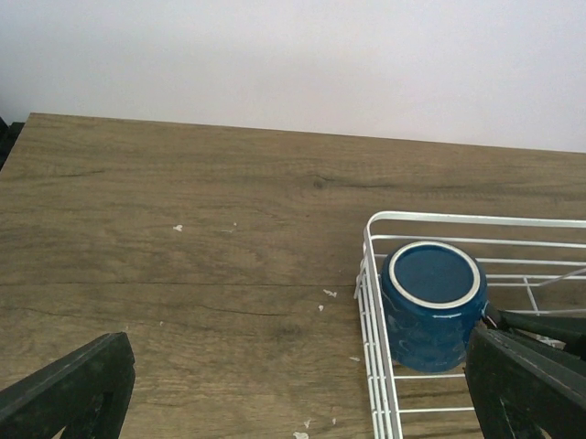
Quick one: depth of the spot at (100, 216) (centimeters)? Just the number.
40.0
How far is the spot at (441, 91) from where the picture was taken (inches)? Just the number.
17.9
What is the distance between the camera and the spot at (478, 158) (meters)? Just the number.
0.522
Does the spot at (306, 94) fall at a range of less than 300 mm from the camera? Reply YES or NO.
NO.
